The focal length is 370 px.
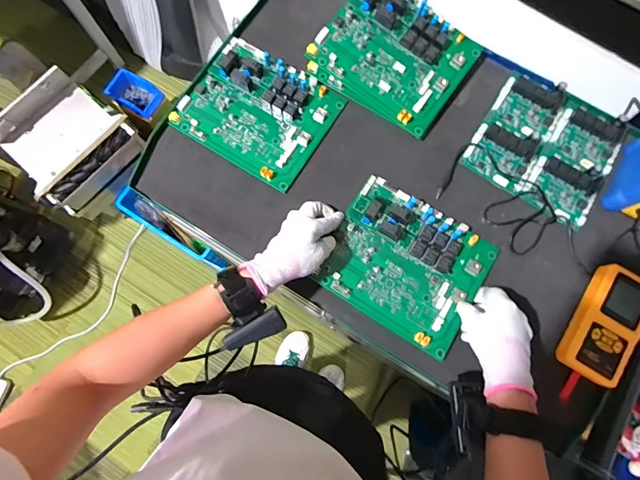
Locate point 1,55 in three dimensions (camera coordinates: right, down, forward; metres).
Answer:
(-0.975, -0.564, 1.125)

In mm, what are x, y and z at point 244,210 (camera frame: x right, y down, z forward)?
(-105, -41, 513)

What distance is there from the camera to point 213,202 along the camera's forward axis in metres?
0.514

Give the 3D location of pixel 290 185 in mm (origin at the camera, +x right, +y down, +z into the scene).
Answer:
(-42, -77, 520)

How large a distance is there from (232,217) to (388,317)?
24.9 cm

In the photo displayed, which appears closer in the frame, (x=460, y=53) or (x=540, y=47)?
(x=460, y=53)

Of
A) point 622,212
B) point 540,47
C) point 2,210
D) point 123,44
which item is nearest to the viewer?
point 622,212

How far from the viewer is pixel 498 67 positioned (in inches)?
22.23

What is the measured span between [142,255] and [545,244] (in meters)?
1.300

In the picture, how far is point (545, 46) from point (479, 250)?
63.2cm

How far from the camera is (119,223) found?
1.374 metres

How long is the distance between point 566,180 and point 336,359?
936 mm

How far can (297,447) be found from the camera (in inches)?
13.66

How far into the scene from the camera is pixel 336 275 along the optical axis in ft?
1.589

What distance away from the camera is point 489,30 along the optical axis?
0.879 meters

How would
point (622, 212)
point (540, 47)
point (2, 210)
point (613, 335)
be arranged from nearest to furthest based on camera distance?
point (613, 335), point (622, 212), point (540, 47), point (2, 210)

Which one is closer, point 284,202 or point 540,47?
point 284,202

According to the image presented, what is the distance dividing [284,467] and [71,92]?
1.168m

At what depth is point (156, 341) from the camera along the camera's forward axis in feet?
1.145

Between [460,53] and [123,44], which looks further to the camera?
[123,44]

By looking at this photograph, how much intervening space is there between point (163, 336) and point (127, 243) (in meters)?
1.138

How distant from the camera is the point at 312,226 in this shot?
442 mm

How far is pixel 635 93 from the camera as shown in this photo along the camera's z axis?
0.753 metres
